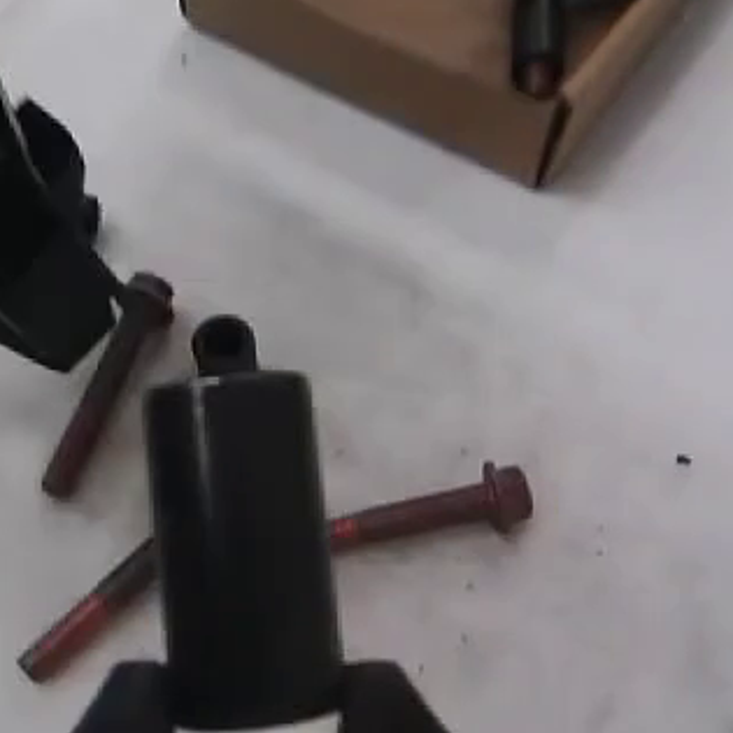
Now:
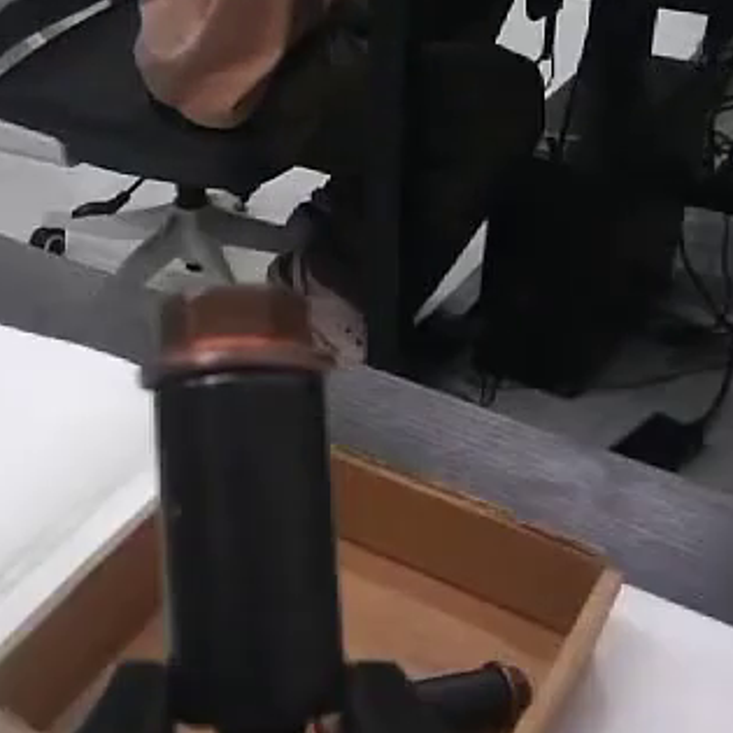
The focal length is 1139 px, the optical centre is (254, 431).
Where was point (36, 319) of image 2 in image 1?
out of view
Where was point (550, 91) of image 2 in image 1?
out of view
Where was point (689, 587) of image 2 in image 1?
out of view
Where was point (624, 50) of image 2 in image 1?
out of view
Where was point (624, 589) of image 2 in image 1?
out of view
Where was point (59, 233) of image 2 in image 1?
out of view
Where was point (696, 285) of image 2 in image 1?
out of view
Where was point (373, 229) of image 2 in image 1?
out of view
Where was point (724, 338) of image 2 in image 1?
out of view
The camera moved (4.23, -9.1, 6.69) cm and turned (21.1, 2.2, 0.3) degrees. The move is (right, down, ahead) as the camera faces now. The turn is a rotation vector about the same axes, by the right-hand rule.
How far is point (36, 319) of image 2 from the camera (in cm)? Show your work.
In image 1: out of view, so can't triangulate
Depth ~ 58.8 cm
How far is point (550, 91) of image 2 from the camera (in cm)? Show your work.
In image 1: out of view, so can't triangulate
Depth ~ 163.1 cm
